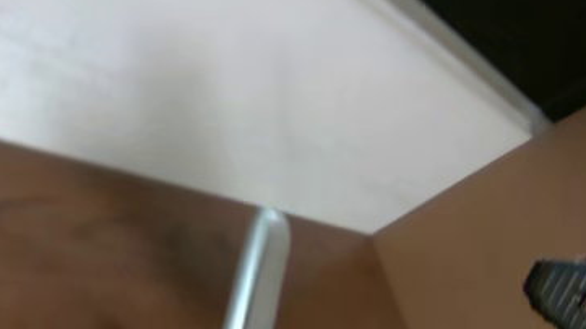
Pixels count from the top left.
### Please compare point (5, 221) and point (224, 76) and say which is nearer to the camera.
point (5, 221)

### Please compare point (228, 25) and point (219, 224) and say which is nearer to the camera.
point (228, 25)

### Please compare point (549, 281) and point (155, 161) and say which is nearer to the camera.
point (549, 281)

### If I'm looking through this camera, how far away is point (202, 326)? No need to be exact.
632 millimeters

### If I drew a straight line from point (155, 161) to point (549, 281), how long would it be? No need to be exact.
552 millimeters

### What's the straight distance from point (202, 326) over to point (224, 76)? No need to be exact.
303 millimeters

